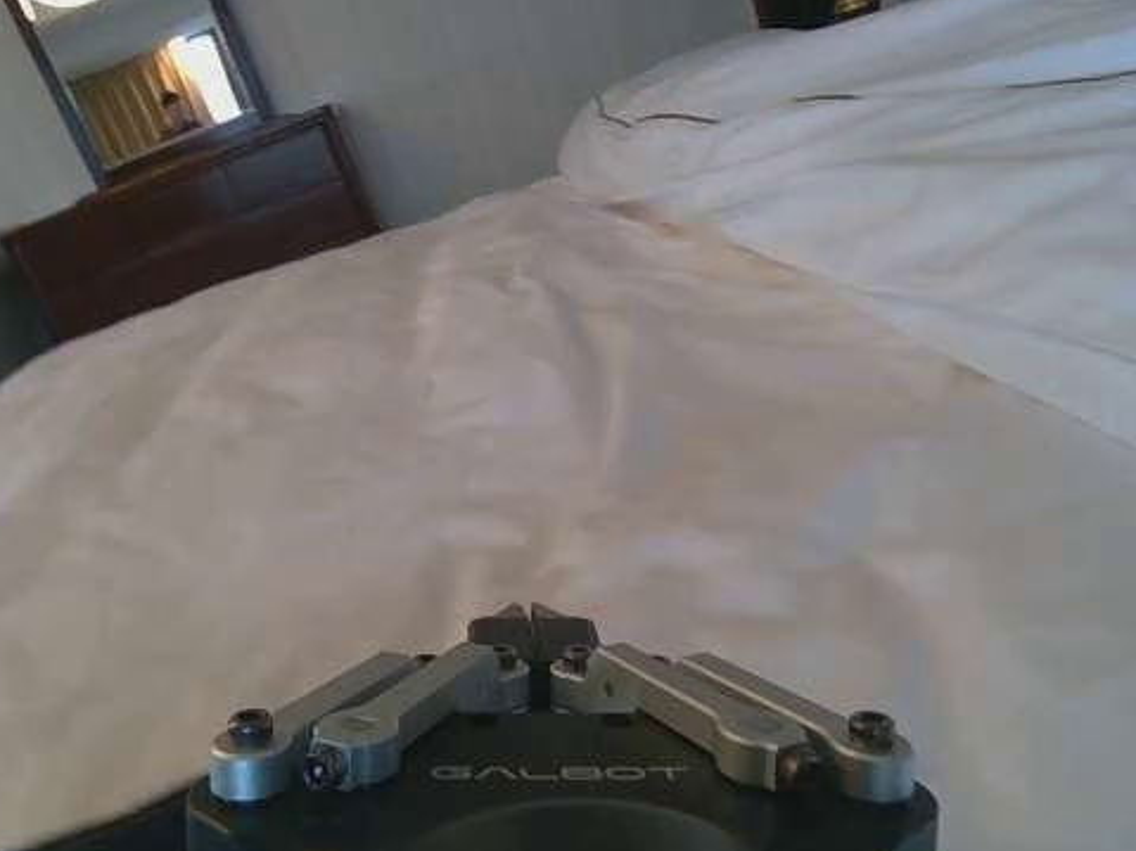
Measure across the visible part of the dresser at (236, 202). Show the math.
True size ≈ 113.7 cm
Opposite edges: (24, 275), (352, 163)
Apparent size = √((352 − 24)² + (275 − 163)²) = 347 px
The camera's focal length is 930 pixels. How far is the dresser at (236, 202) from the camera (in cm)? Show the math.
Depth = focal length × true size ÷ apparent size = 930 × 113.7 ÷ 347 = 304.7 cm
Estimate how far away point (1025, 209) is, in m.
0.414
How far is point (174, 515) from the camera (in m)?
0.636
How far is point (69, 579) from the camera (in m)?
0.597
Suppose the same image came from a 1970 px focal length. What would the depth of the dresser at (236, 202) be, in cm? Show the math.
Depth = focal length × true size ÷ apparent size = 1970 × 113.7 ÷ 347 = 645.5 cm
